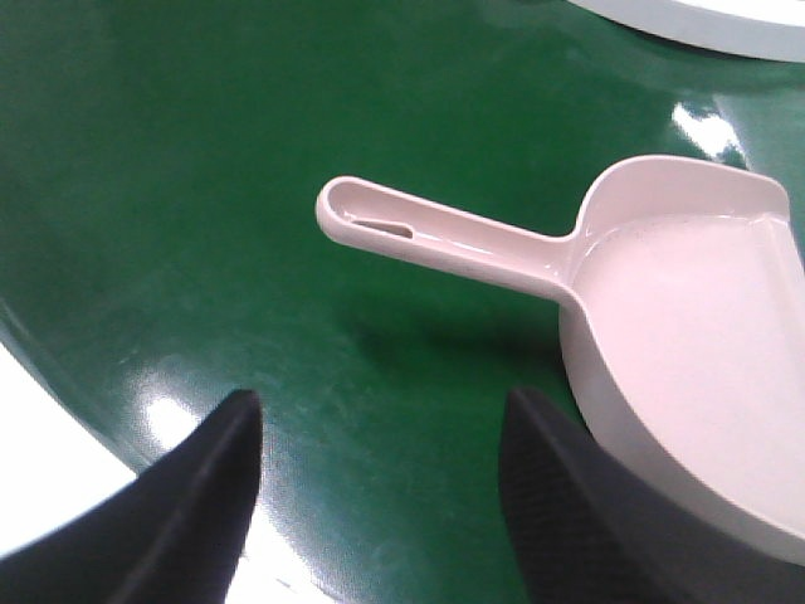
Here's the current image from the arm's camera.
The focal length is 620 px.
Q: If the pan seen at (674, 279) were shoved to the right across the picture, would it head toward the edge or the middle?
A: The edge
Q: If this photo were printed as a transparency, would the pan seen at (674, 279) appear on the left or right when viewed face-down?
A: Left
